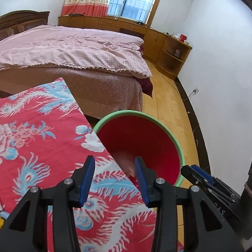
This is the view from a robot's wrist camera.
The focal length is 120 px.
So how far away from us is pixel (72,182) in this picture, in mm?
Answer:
I'd estimate 72 millimeters.
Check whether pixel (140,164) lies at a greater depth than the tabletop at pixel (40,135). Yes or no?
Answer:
no
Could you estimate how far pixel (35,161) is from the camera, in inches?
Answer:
About 6.1 inches.
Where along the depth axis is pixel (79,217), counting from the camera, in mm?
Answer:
The depth is 127 millimeters.
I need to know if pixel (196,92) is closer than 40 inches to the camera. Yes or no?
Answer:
no
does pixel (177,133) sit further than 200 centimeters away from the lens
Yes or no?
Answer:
no
